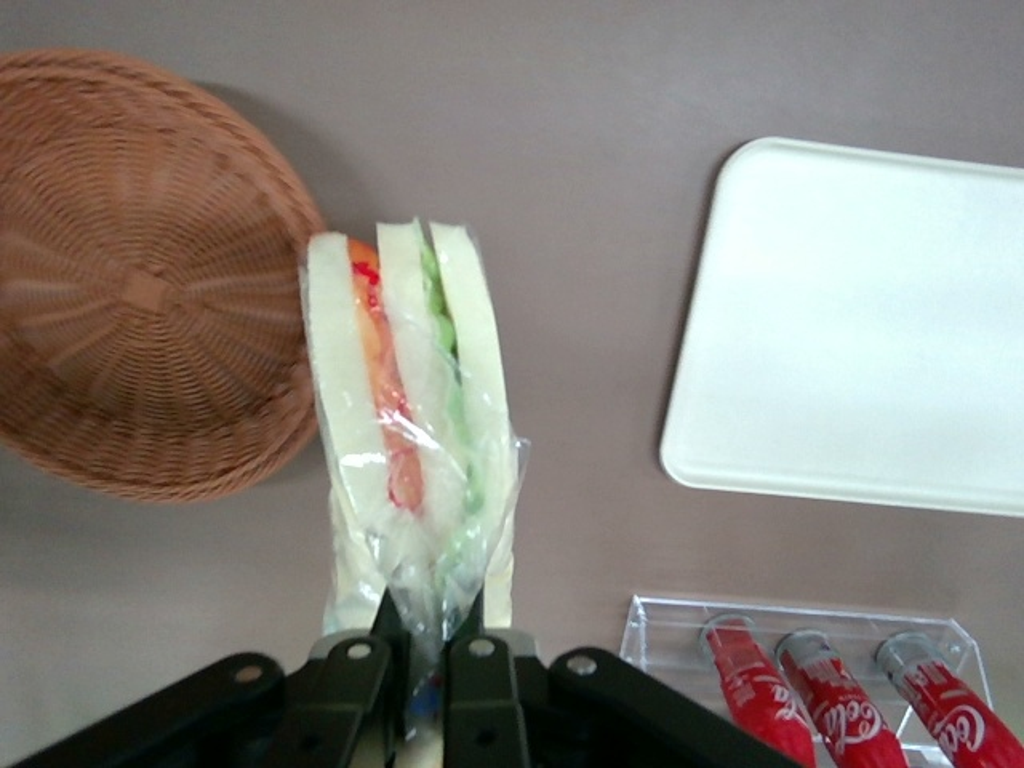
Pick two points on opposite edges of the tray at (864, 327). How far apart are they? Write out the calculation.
Physical size: about 27.2 cm
Opposite edges: (839, 499), (871, 150)
Apparent size = sqrt((871 - 839)^2 + (499 - 150)^2) = 350 px
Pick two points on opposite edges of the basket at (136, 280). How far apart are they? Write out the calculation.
Physical size: about 28.4 cm
Opposite edges: (162, 69), (162, 500)
Apparent size = 500 - 69 = 431 px
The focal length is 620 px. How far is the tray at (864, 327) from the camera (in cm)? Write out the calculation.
Distance from the camera = focal length * physical size / apparent size = 620 * 27.2 / 350 = 48.2 cm
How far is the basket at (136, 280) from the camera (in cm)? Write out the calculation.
Distance from the camera = focal length * physical size / apparent size = 620 * 28.4 / 431 = 40.9 cm
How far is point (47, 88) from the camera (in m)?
0.358
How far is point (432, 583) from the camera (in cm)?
12.5
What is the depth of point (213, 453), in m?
0.460
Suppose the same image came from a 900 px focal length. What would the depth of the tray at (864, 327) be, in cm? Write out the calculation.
Distance from the camera = focal length * physical size / apparent size = 900 * 27.2 / 350 = 69.9 cm
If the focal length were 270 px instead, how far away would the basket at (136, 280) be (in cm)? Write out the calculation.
Distance from the camera = focal length * physical size / apparent size = 270 * 28.4 / 431 = 17.8 cm
